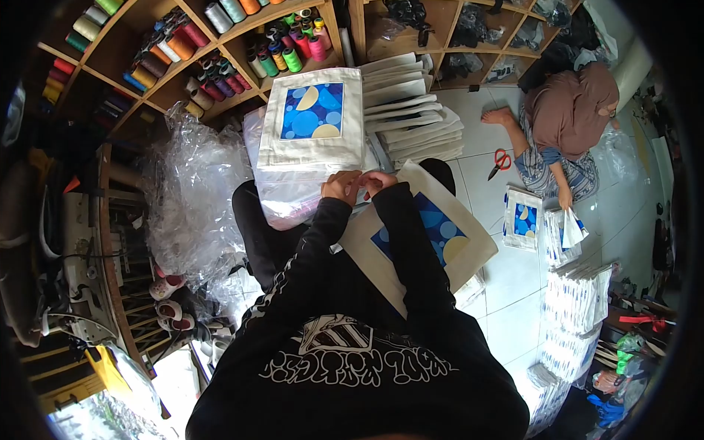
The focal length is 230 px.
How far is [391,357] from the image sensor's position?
0.793 feet

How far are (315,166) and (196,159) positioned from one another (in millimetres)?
482

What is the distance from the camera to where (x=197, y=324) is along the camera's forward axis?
0.900m

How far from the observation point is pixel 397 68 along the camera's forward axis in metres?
0.765

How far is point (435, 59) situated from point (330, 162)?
0.792 m

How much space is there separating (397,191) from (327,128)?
0.226m

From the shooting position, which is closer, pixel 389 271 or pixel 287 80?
pixel 389 271

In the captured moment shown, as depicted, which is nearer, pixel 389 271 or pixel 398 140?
pixel 389 271

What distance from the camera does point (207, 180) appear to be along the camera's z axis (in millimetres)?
694

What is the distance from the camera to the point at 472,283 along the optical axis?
0.902m

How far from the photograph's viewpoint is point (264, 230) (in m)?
0.498

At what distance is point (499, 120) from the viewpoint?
0.944 meters

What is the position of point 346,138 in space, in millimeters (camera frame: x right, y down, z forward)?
(-12, -191, 511)

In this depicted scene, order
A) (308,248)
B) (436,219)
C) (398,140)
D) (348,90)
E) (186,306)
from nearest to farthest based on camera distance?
(308,248)
(436,219)
(348,90)
(398,140)
(186,306)

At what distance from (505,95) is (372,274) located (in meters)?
1.346

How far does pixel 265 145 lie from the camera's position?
52.0cm

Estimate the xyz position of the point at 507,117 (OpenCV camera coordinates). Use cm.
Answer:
(85.6, -55.6, 93.8)

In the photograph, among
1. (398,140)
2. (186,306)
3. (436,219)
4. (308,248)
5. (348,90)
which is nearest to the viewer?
(308,248)

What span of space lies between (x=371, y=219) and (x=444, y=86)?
1010 mm

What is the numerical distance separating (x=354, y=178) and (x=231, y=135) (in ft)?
1.699

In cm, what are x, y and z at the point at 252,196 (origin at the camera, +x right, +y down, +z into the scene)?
(-24.5, -6.0, 52.5)

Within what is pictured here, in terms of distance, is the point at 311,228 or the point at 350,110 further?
the point at 350,110

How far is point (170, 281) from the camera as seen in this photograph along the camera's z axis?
2.580ft
